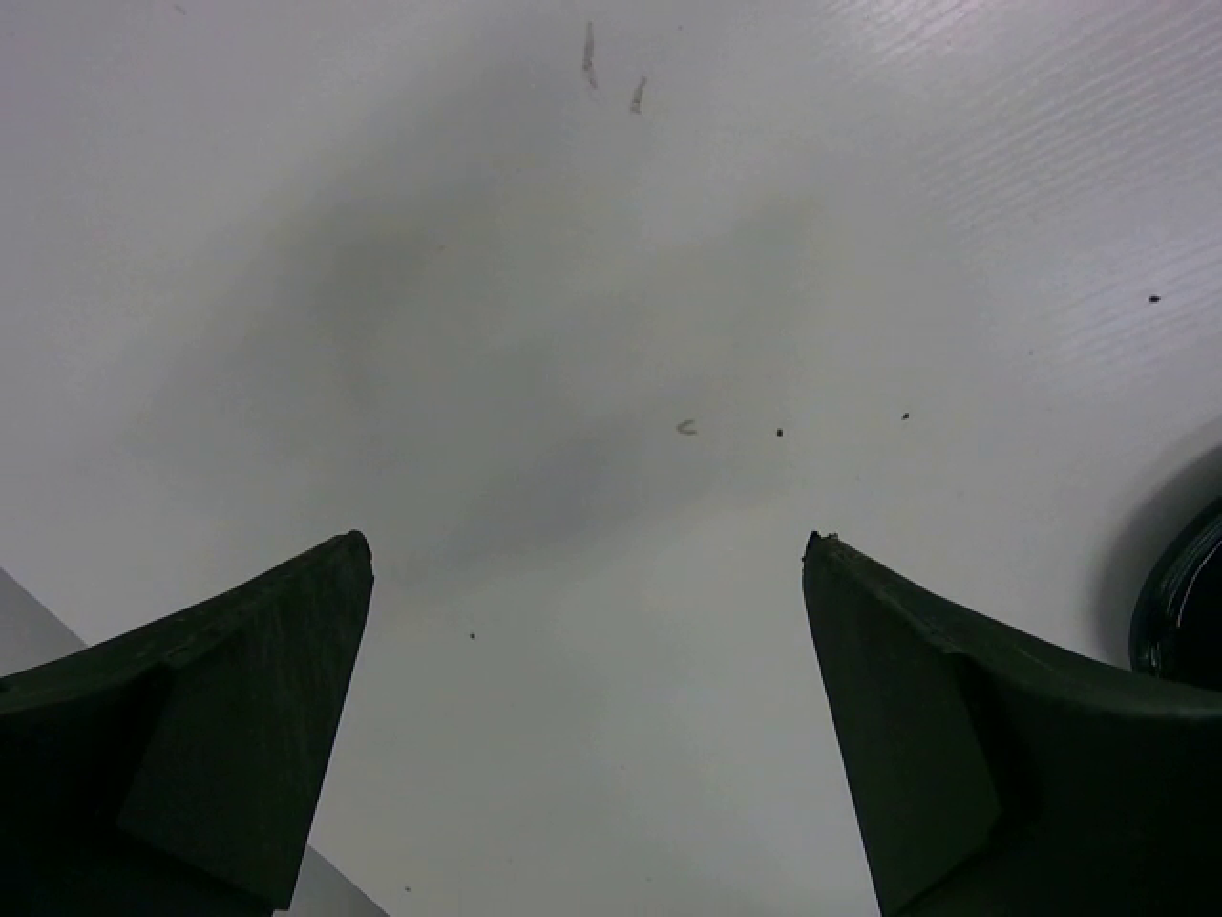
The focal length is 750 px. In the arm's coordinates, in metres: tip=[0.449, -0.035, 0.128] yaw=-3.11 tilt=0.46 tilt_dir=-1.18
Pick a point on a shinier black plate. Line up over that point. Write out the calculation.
Shinier black plate: at (1177, 616)
Where the gripper would land: (655, 370)
Offset right in the picture: about 0.179 m
Offset up in the picture: about -0.077 m
Picture right, in the arm's axes = (cos(yaw), sin(yaw)) = (cos(-3.11), sin(-3.11)) = (-1.000, -0.032)
Picture up, in the arm's axes = (-sin(yaw), cos(yaw)) = (0.032, -1.000)
Move = offset right * picture right + offset up * picture up = 0.179 * (-1.000, -0.032) + (-0.077) * (0.032, -1.000) = (-0.181, 0.071) m
Target = tip + move = (0.449, -0.035) + (-0.181, 0.071) = (0.268, 0.036) m
Length of the move = sqrt((-0.181)^2 + 0.071^2) = 0.194 m
Lined up before moving (within 0.02 m)? 0.194 >= 0.02, so no
